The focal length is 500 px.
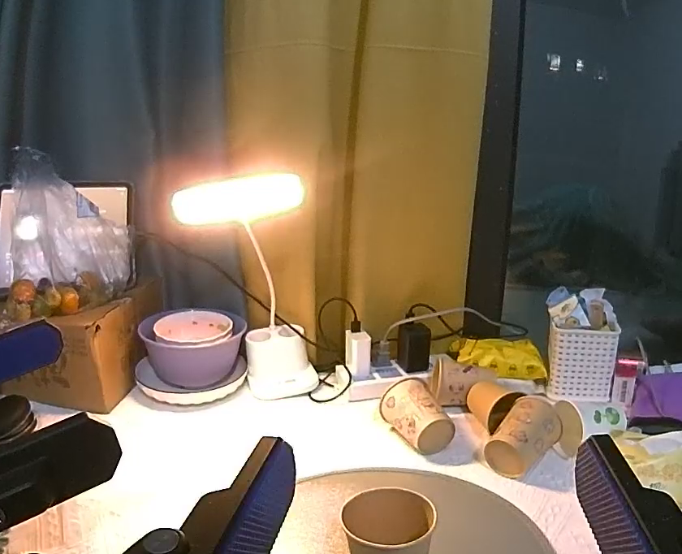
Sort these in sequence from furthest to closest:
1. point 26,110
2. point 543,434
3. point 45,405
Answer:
point 26,110, point 45,405, point 543,434

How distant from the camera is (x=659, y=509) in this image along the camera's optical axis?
72 mm

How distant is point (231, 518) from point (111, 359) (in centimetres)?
63.7

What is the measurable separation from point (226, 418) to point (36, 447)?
0.575m

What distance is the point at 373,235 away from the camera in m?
0.731

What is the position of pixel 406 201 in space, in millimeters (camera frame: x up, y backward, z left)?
(108, -708, -92)

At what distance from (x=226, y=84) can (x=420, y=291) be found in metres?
0.421

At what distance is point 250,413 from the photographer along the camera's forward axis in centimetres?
66.6

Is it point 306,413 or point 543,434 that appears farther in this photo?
point 306,413

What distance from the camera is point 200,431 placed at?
615 mm

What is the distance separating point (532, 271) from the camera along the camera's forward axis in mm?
819

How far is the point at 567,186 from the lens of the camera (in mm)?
785

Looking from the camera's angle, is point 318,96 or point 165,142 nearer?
point 318,96

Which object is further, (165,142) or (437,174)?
(165,142)

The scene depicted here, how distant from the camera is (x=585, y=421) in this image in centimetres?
51.0

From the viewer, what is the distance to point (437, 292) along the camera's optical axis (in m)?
0.757

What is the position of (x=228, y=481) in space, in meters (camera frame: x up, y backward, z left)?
(-0.223, -0.519, 0.133)

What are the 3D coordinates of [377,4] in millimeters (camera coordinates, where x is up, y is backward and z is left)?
(376, -618, -34)

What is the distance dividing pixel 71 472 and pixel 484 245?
2.408ft

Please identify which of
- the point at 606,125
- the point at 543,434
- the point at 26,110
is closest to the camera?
the point at 543,434

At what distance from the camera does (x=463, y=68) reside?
0.624 m

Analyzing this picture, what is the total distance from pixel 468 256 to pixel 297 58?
391mm
